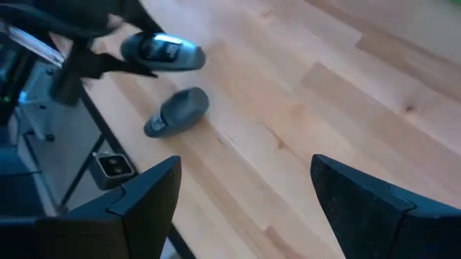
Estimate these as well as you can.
Viewed upside down, would the planks at [241, 119] look higher in the photo than the held bottle at [162, 52]?
yes
Which of the held bottle at [162, 52] or the planks at [241, 119] sits with a smaller gap to the image's lower border?
the planks
In a horizontally flipped copy of this photo, which side would the planks at [241, 119] be on compared with the held bottle at [162, 52], right or left?
left
Gripper yanks the held bottle at [162, 52] sideways, camera view: which way does it go, left or right?
right
